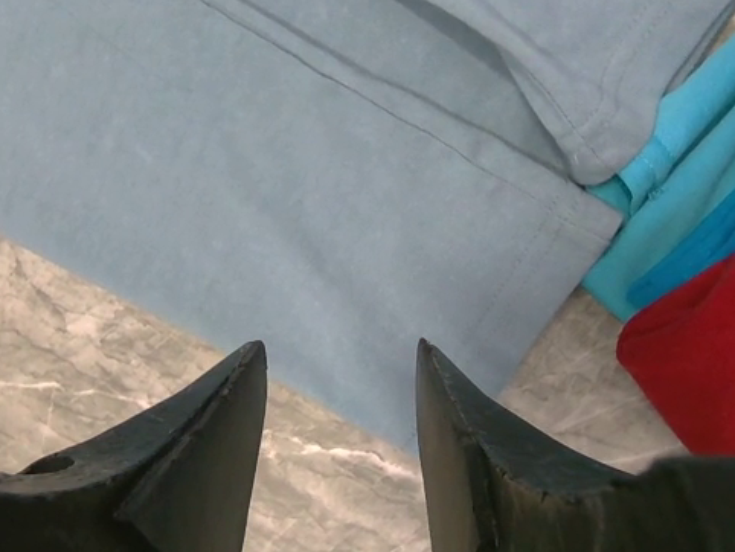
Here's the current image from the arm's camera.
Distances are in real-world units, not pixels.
how far away is the spot at pixel (317, 176) from the spot at pixel (690, 449)
No need to be exact. Write numbers in words. Fifteen centimetres.
Give an estimate of the distance between the teal t-shirt at (714, 134) and the spot at pixel (407, 295). No need to be exact. Write numbers in words. Twelve centimetres.
Judging from the image, how far is the spot at pixel (360, 57) from the spot at pixel (295, 238)? No need to be exact. Write numbers in words. Seven centimetres.
Length of the straight line joining the spot at pixel (32, 293) and the spot at pixel (388, 180)? No need to be exact. Write numbers in words. Fifteen centimetres.
From the camera's point of view, is the spot at pixel (388, 180) or the spot at pixel (690, 449) farther away? The spot at pixel (388, 180).
